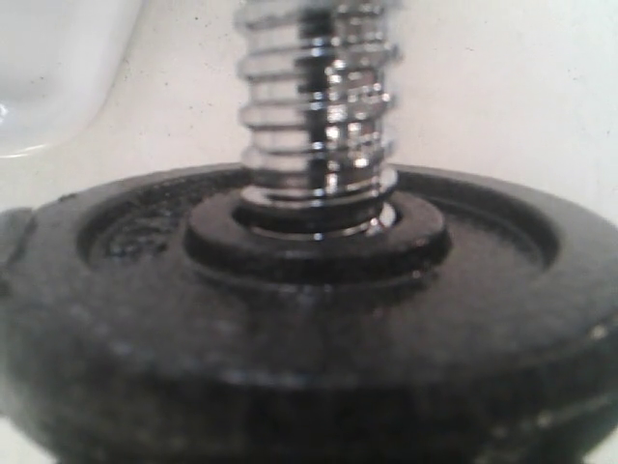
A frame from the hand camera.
[INFO] nearer the camera, the spot at (x=473, y=115) or the spot at (x=24, y=147): the spot at (x=24, y=147)
[INFO] farthest of the spot at (x=19, y=84) and the spot at (x=532, y=50): the spot at (x=532, y=50)
[INFO] Euclidean the spot at (x=402, y=143)–the spot at (x=45, y=57): 5.0 inches
[INFO] the spot at (x=404, y=114) distance from lens: 7.2 inches
[INFO] sensor-to-spot at (x=402, y=143) distance: 7.1 inches
[INFO] estimated depth of the spot at (x=45, y=57): 6.1 inches
